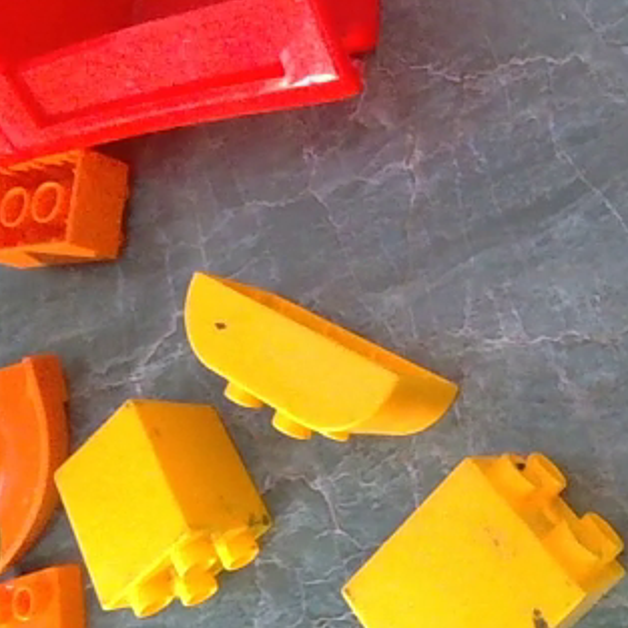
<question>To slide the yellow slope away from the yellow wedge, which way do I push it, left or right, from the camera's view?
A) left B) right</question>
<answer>A)</answer>
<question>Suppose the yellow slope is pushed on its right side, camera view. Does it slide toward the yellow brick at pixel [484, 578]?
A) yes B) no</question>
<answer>B)</answer>
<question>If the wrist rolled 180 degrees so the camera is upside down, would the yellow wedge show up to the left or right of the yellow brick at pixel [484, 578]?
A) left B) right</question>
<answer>B)</answer>
